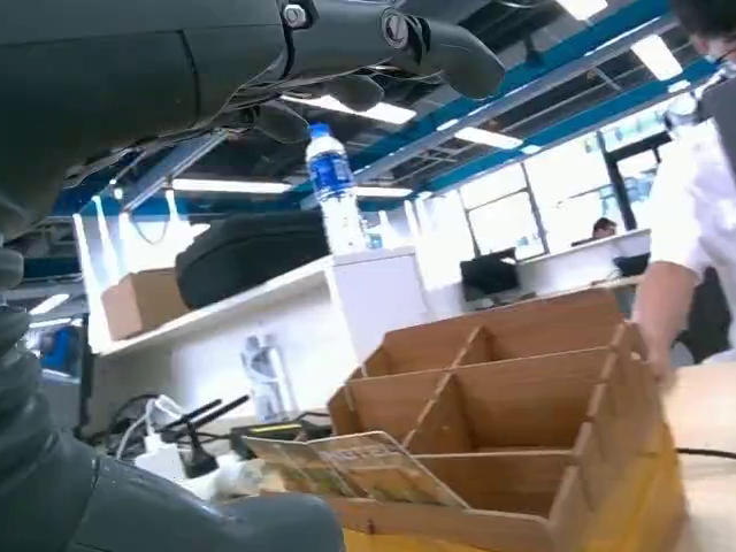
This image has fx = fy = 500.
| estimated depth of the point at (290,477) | 28.1 cm |
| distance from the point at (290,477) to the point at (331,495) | 2.7 cm |
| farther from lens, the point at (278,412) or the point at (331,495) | The point at (278,412) |
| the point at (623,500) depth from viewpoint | 23.1 cm |
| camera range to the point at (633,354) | 27.3 cm |
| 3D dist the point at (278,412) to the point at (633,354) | 86.9 cm |
